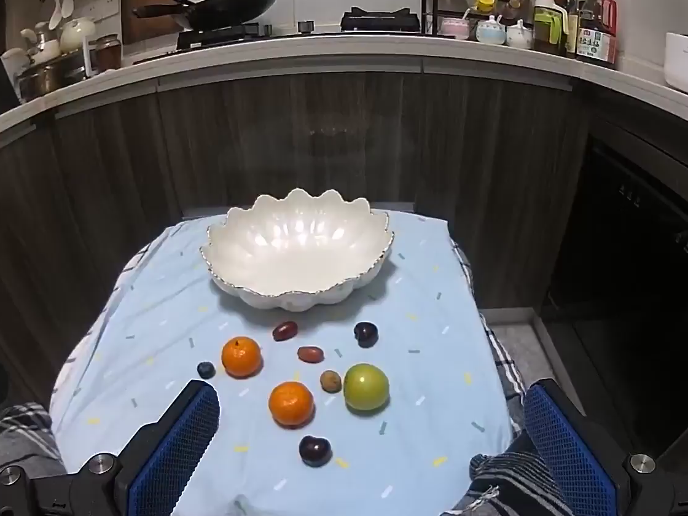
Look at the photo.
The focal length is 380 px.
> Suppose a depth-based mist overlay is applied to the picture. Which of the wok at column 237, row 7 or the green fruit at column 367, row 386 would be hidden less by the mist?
The green fruit
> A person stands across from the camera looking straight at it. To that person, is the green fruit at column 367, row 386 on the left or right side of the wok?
Left
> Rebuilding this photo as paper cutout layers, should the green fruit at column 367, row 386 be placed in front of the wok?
Yes
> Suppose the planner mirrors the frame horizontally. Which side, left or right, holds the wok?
Right
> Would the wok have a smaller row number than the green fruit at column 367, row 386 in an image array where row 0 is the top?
Yes
